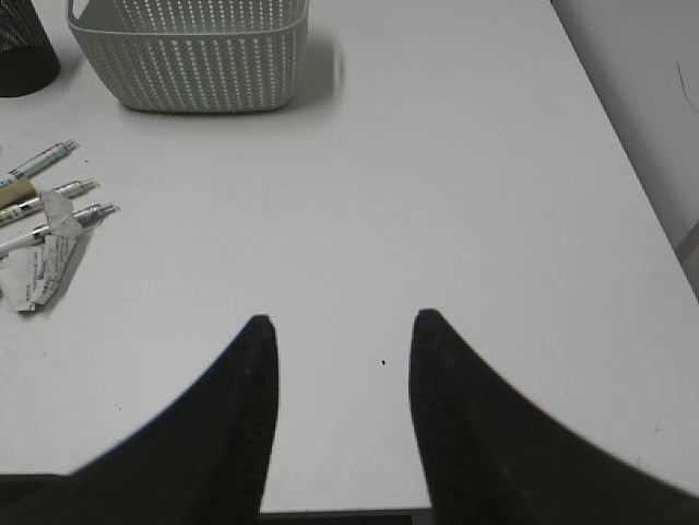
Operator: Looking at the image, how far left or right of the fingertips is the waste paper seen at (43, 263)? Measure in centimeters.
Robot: left by 22.2 centimeters
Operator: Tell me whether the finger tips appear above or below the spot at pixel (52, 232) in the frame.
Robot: below
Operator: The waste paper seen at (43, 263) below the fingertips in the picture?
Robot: no
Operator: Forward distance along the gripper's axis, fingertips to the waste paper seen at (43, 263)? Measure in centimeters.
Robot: approx. 26.6 centimeters
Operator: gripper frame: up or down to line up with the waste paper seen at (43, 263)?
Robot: down
